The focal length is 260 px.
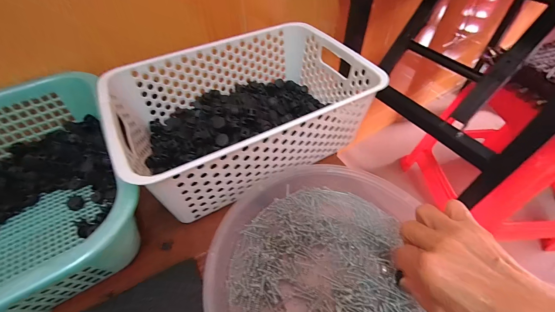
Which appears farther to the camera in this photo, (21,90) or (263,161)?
(21,90)

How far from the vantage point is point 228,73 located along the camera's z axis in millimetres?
414

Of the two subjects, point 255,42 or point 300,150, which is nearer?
point 300,150

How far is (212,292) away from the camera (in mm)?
231

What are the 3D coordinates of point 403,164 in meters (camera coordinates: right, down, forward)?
(0.498, 0.032, 1.014)

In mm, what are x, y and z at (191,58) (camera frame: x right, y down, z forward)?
(-124, -140, 369)

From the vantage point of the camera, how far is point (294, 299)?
0.254 metres

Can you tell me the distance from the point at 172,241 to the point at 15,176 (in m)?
0.244

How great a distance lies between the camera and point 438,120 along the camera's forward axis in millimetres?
449

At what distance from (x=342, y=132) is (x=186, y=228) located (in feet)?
0.758

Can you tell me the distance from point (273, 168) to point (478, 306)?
21.2 centimetres

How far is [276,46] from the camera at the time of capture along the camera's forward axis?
42.4 cm

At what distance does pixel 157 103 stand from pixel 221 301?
0.947ft

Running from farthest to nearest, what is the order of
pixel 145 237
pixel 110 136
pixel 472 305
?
pixel 145 237, pixel 110 136, pixel 472 305

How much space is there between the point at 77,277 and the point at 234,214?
0.488 feet

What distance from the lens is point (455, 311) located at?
18.1 centimetres

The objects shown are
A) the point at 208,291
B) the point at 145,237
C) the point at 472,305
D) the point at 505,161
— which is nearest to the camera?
the point at 472,305

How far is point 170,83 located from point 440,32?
4.435 ft

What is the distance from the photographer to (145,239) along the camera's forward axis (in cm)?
29.5

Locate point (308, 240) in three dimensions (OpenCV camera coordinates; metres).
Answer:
(0.034, 0.093, 0.285)

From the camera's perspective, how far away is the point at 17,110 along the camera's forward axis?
0.353 m

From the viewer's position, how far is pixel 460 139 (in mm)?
423

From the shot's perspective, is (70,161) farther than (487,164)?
No
